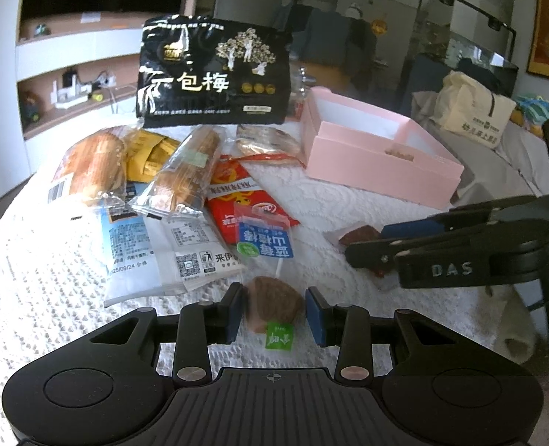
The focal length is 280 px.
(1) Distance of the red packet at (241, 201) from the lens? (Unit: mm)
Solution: I'd say 230 mm.
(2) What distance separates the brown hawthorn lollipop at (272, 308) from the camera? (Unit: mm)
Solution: Looks like 142 mm.
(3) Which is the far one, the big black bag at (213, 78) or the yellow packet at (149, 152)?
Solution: The big black bag, I'd say.
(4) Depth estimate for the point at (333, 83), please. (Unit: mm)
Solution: The depth is 1751 mm.
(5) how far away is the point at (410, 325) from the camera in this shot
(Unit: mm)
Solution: Maybe 78 mm.
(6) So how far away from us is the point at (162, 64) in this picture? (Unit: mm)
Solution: It's about 310 mm away.
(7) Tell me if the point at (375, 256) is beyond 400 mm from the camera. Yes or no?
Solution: no
